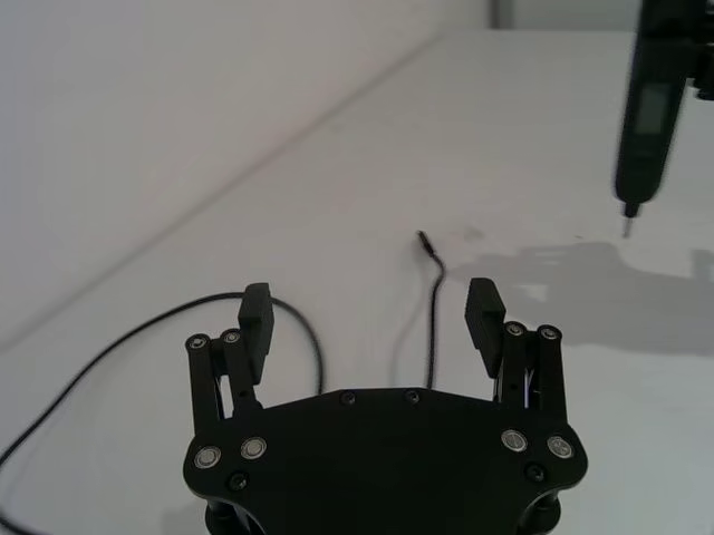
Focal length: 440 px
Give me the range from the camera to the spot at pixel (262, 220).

20.2 in

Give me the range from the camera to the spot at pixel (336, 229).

18.9 in

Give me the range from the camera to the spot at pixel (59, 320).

16.9 in

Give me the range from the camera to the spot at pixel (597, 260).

14.7 in

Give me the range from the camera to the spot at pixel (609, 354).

12.0 in

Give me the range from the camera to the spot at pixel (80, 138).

15.3 in

